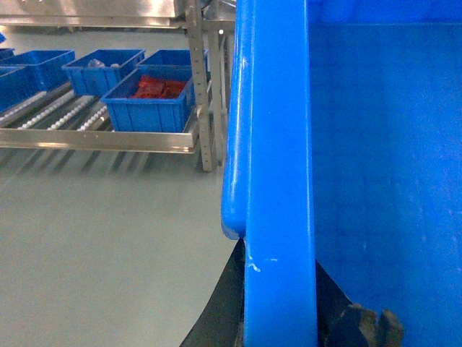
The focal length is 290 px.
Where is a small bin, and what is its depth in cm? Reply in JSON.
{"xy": [16, 88], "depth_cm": 158.1}
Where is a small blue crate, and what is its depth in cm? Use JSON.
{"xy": [132, 115], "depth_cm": 125.3}
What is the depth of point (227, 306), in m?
0.07
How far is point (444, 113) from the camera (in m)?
0.24
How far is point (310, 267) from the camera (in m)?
0.07
